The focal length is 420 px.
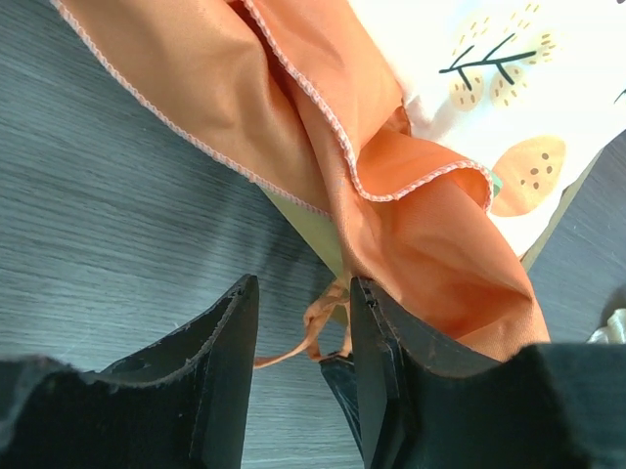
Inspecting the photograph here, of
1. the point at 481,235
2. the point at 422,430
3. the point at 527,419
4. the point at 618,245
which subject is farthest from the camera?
the point at 618,245

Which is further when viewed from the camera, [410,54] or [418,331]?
[410,54]

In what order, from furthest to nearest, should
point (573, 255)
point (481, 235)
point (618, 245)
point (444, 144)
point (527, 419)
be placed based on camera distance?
point (618, 245)
point (573, 255)
point (444, 144)
point (481, 235)
point (527, 419)

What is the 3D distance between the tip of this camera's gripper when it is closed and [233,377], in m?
0.06

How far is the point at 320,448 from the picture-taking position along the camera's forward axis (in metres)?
0.30

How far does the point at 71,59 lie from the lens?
177mm

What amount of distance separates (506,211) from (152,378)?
149 mm

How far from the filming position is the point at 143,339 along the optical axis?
21.5 cm

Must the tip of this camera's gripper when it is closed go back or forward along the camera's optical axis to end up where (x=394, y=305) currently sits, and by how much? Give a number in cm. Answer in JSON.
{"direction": "back", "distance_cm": 3.5}

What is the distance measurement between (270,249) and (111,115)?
10.8 cm

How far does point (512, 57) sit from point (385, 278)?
3.27 inches

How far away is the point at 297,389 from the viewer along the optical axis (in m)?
0.28

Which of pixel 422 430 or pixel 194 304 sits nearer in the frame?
pixel 422 430

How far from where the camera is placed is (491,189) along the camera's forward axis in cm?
14.0

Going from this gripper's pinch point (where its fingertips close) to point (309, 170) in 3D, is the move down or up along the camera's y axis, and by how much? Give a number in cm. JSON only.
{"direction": "up", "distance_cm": 3.9}

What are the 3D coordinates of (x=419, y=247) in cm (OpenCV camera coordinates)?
(3.5, 0.4, 14.0)

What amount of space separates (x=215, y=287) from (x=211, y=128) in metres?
0.13

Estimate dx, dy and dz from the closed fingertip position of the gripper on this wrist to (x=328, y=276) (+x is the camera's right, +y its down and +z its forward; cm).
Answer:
(1.2, 0.9, 12.9)

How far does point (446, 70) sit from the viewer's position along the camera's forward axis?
0.14 metres

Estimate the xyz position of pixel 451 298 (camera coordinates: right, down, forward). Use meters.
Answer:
(0.046, 0.021, 0.140)

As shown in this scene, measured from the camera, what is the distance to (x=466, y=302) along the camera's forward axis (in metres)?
0.14

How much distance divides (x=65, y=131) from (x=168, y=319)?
0.334ft

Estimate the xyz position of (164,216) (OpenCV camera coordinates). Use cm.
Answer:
(-7.4, -0.9, 21.1)

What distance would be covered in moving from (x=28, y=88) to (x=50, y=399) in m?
0.18

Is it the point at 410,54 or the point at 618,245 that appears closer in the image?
the point at 410,54

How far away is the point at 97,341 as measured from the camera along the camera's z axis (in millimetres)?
202

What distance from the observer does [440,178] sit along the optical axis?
13.8 cm
